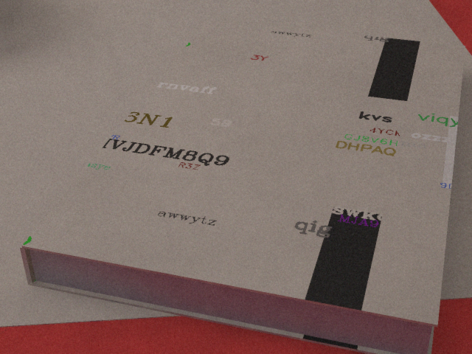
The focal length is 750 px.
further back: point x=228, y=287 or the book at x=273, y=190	The book at x=273, y=190
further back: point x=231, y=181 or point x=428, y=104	Point x=428, y=104
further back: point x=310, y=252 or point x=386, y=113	Point x=386, y=113
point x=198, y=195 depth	12.0 inches
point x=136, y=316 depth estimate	10.9 inches
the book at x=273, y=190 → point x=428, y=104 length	4.1 inches
